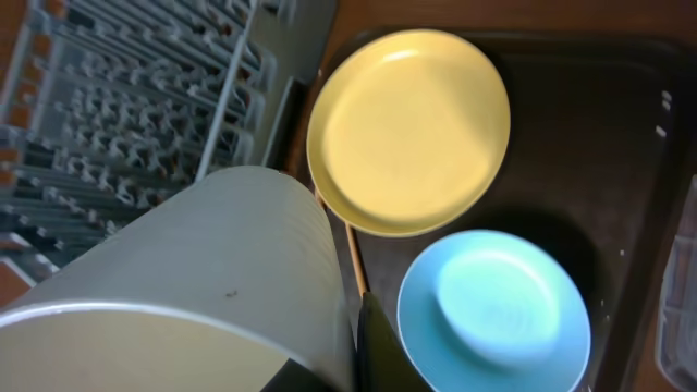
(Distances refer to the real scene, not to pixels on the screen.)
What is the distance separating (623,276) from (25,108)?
79.7 centimetres

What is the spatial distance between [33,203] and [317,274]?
2.172ft

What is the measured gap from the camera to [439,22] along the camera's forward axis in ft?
1.082

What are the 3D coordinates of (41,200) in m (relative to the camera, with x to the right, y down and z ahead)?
(-0.471, 0.010, 0.543)

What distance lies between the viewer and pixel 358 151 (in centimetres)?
34.5

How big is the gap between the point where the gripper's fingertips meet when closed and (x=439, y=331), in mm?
208

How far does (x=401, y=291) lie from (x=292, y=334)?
214 millimetres

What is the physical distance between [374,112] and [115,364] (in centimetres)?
29.2

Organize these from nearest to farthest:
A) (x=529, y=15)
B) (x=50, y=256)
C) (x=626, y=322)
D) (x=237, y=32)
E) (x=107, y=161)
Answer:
(x=626, y=322) → (x=529, y=15) → (x=237, y=32) → (x=50, y=256) → (x=107, y=161)

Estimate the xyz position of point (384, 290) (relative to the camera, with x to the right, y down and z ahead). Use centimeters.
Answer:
(3.5, 8.6, 31.6)

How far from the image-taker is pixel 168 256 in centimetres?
6.9

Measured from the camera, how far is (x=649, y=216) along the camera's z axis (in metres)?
0.236

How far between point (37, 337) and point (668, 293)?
0.315m

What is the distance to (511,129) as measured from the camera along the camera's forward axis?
28.6 cm

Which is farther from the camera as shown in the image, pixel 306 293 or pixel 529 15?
pixel 529 15

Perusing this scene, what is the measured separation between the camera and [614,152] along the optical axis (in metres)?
0.251

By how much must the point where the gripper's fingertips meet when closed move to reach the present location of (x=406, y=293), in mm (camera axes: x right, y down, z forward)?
(47, 40, 173)

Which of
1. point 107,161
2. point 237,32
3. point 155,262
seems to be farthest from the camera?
point 107,161

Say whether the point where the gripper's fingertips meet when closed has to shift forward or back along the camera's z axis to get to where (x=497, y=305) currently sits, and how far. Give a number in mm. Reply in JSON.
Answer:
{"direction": "forward", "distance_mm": 172}

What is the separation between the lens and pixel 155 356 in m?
0.103

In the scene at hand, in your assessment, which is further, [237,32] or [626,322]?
[237,32]

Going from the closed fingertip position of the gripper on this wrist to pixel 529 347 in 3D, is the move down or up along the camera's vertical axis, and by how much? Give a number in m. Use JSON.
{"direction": "down", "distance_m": 0.076}

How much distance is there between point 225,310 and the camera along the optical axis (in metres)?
0.060

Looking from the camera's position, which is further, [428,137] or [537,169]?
[428,137]

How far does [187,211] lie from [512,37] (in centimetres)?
30.7

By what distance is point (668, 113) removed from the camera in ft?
0.788

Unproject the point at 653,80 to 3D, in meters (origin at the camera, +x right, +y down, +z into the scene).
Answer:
(0.217, -0.081, 0.247)
